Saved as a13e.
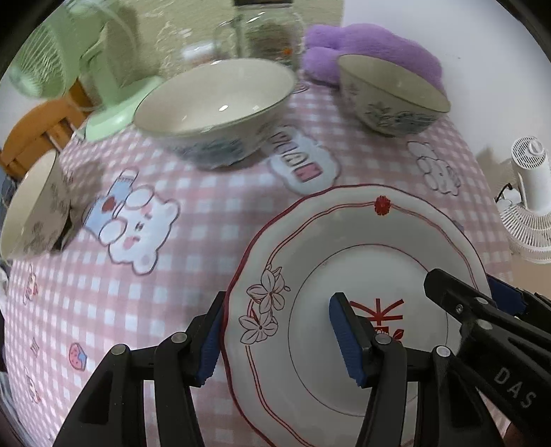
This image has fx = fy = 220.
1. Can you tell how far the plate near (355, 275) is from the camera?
about 0.128 m
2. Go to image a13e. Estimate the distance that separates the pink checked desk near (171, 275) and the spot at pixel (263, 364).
about 0.088 m
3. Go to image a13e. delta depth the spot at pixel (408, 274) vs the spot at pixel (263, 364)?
about 0.035 m
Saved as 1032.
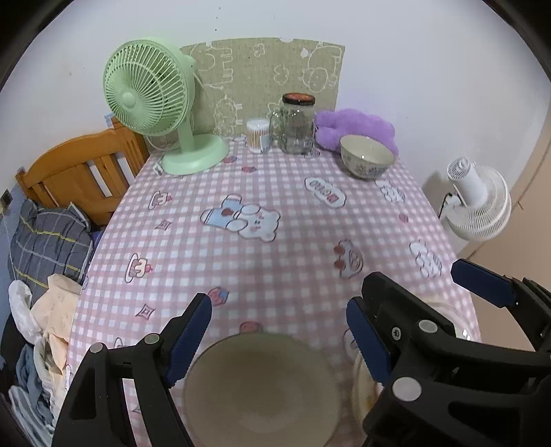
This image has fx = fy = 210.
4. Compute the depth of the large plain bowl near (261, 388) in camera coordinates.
about 0.139 m
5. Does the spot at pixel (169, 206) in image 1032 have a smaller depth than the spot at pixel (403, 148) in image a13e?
no
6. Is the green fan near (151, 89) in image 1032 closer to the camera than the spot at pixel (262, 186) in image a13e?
no
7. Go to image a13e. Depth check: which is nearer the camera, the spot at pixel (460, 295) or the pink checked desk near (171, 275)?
the spot at pixel (460, 295)
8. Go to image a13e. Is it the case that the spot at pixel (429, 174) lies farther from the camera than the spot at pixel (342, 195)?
yes
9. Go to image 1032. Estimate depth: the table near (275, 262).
about 0.301 m
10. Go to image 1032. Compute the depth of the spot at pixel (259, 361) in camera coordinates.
about 0.150 m
